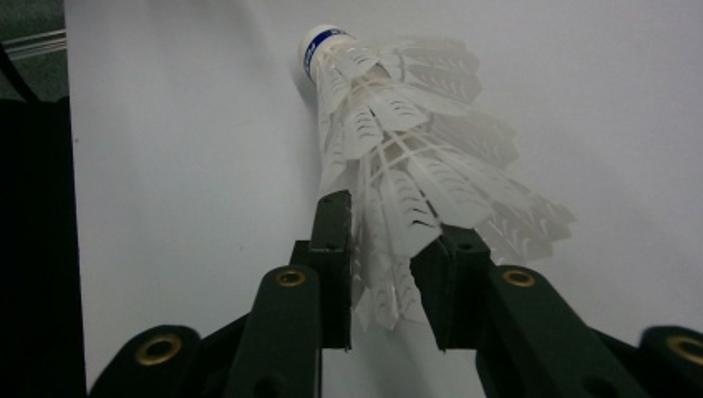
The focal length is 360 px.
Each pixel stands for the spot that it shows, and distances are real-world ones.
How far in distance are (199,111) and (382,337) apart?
0.12 m

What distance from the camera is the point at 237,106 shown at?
162 mm

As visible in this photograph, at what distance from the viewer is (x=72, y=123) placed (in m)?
0.15

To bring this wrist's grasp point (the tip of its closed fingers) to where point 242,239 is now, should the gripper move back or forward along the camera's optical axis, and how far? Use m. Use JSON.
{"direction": "forward", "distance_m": 0.018}

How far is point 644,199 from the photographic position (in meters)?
0.15

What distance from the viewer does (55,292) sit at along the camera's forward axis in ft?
0.40

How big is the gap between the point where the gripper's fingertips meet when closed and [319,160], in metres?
0.05

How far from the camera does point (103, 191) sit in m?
0.14

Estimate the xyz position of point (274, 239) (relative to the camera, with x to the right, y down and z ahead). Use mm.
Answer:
(-28, 15, 131)

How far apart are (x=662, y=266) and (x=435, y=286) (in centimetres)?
11.3

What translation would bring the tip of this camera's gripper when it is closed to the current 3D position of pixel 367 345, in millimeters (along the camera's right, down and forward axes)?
(-4, 41, 3)

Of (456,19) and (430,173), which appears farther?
(456,19)

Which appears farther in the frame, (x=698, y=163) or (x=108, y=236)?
(x=698, y=163)

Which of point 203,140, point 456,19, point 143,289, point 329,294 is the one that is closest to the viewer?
point 329,294

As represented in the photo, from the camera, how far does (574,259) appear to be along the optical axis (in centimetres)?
13.4

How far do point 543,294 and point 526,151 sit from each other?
0.11m

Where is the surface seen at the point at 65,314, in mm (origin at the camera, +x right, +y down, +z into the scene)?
(-95, 38, 118)

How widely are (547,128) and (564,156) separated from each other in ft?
0.05

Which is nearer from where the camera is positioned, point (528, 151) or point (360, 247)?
point (360, 247)

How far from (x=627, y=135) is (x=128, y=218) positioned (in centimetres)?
21.5

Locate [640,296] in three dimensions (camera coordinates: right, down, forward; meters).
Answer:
(0.104, 0.035, 0.128)

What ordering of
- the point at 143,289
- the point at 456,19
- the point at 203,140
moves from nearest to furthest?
1. the point at 143,289
2. the point at 203,140
3. the point at 456,19

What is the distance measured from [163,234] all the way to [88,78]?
0.09 meters

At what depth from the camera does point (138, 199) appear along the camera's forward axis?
5.37 inches

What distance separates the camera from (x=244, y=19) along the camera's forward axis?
19.3 centimetres

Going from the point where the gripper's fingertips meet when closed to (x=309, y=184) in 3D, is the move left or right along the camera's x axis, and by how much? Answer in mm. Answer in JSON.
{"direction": "left", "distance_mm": 25}

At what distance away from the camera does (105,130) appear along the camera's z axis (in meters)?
0.15
